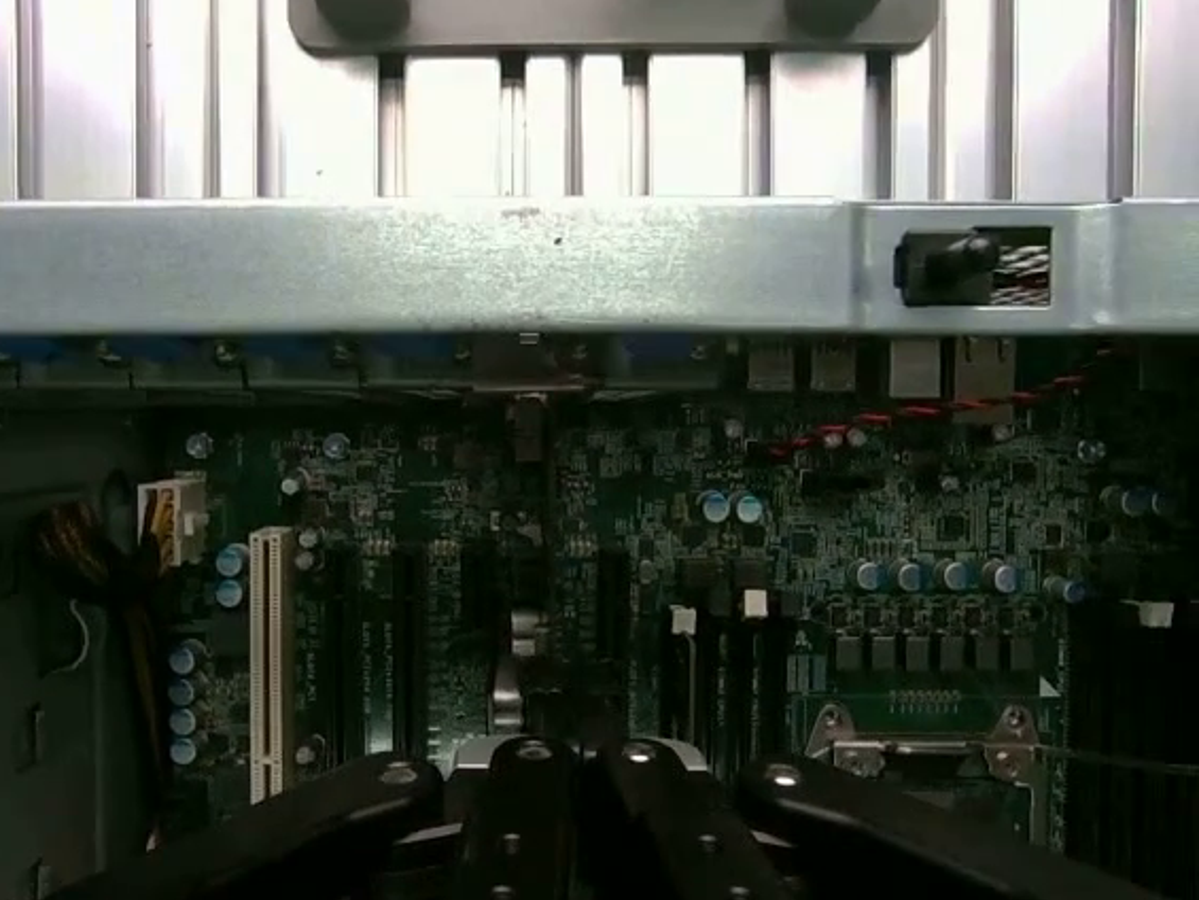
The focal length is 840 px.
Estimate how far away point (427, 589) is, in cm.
25.5
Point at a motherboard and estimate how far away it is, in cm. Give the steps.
Position in the image: (843, 574)
Endpoints: (175, 611), (1134, 595)
Apparent size = sqrt((1134 - 175)^2 + (611 - 595)^2) = 959 px
Physical size: about 29.2 cm
Distance = focal length * physical size / apparent size = 840 * 29.2 / 959 = 25.6 cm
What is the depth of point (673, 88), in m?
0.273
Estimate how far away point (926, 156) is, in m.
0.271
